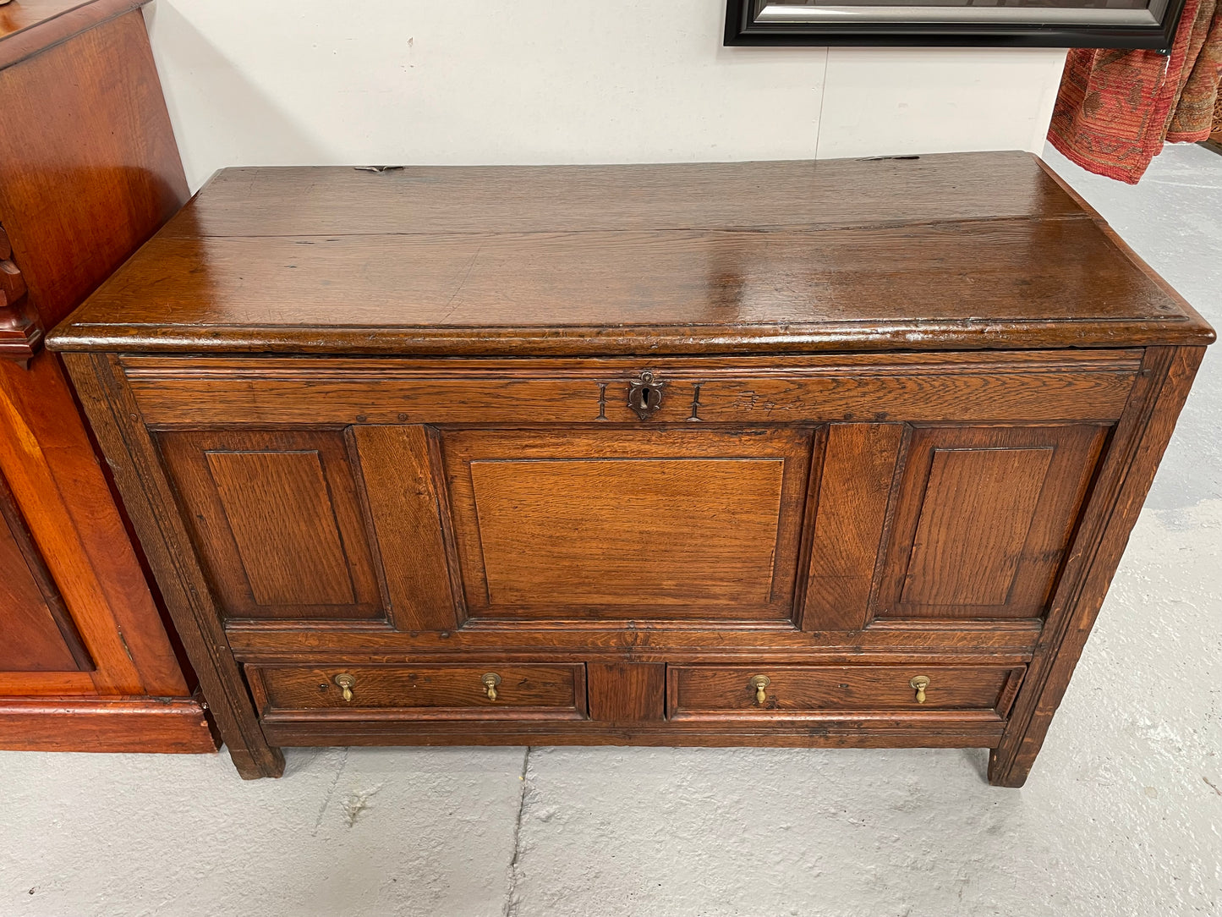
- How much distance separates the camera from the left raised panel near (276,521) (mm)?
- 1542mm from the camera.
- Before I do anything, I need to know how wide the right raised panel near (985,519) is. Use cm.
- That'd be about 25.1cm.
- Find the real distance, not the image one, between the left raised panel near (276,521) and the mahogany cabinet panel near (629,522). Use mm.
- Estimated: 442mm.
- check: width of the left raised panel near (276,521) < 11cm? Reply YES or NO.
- NO.
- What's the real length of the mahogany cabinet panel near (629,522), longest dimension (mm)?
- Estimated 428mm.
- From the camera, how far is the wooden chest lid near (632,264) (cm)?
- That's 150.1cm.
